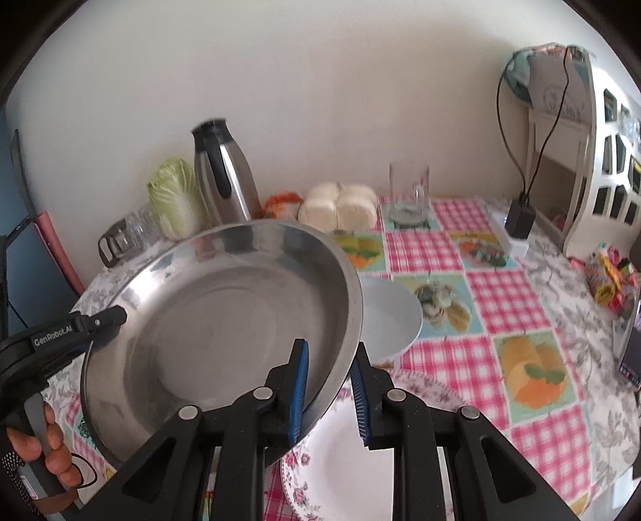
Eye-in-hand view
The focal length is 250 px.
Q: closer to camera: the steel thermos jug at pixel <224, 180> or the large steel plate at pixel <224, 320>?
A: the large steel plate
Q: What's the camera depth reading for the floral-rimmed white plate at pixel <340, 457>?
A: about 7.3 inches
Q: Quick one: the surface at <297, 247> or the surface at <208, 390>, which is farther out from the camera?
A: the surface at <297, 247>
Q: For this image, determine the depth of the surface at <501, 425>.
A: about 6.8 inches
